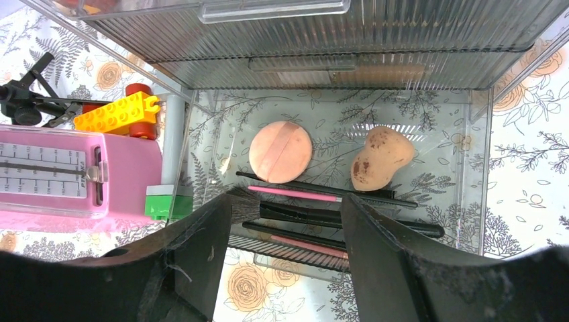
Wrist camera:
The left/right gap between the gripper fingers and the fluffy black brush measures four centimetres left.
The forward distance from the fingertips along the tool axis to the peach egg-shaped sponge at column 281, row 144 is ten centimetres.
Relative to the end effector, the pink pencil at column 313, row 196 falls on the right.
